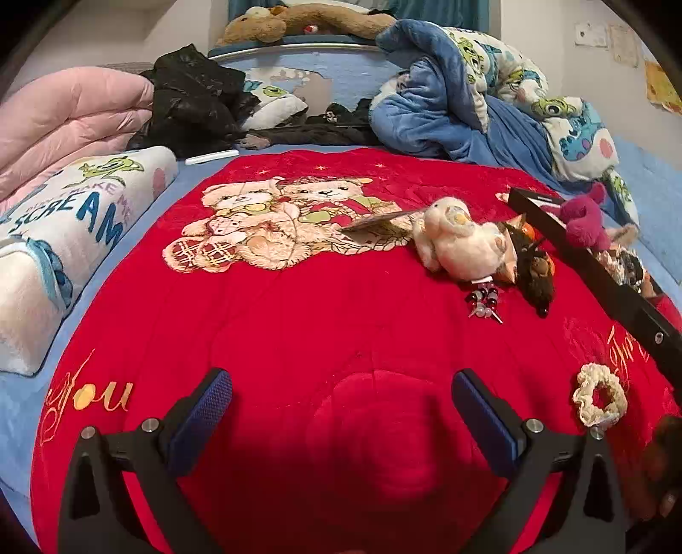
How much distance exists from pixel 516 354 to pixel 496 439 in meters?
0.119

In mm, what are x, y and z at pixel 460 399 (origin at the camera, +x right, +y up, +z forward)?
(52, -47, 99)

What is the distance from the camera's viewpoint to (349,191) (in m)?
0.393

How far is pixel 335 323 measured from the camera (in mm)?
175

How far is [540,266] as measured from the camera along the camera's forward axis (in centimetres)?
19.4

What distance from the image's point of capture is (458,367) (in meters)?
0.150

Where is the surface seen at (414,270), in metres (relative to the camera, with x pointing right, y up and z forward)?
(0.066, 0.020, 0.230)

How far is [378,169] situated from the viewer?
0.515 m

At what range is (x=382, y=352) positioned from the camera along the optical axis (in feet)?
0.519

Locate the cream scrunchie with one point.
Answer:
(601, 401)

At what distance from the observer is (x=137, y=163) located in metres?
0.342

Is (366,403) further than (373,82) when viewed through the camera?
No

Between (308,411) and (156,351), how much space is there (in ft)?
0.366

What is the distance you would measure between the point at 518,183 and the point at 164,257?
0.801 m

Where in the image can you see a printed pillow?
(64,238)

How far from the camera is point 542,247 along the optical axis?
29.1 centimetres

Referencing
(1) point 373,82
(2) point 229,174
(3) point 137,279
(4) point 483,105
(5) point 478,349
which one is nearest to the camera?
(5) point 478,349

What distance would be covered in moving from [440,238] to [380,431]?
0.161 m

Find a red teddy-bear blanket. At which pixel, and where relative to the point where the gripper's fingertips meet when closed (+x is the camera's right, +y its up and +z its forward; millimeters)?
(298, 323), offset (-29, 14, 42)

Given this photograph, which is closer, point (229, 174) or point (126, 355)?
point (126, 355)

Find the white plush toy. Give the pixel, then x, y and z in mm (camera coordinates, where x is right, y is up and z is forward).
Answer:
[460,243], at (98, 41, 197)
